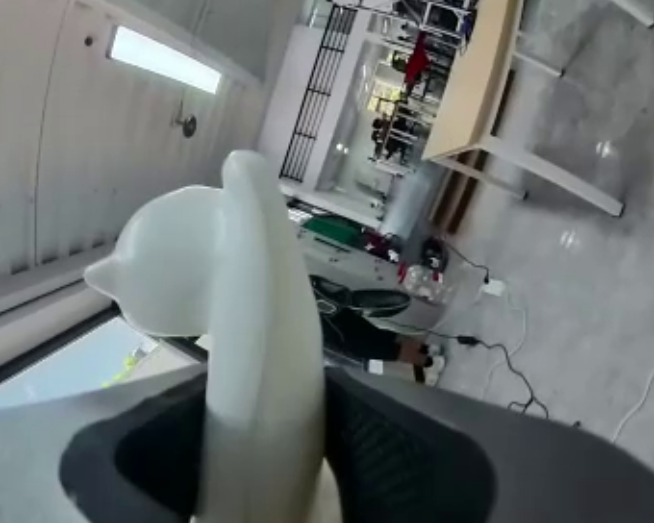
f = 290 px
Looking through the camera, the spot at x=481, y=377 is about 61.4 in away.
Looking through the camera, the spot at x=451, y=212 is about 113.5 in away.
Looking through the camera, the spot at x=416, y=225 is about 137.2 in away.
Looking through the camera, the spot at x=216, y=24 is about 79.8 in away.
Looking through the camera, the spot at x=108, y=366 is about 67.4 in away.
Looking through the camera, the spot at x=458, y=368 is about 72.9 in away.
